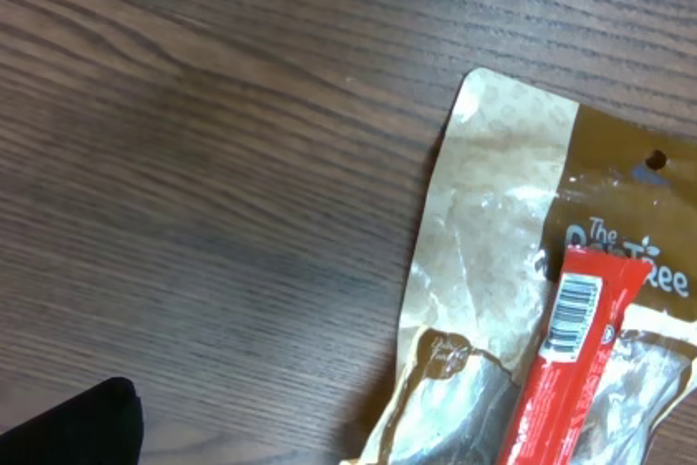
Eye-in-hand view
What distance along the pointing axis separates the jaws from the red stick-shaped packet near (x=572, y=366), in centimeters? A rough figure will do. 8
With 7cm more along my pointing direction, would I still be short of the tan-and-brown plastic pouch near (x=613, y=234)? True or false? true
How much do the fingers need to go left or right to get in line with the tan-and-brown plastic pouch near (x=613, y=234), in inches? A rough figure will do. right 3
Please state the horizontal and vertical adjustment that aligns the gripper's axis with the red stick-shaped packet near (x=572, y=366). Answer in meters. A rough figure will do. right 0.06 / down 0.06
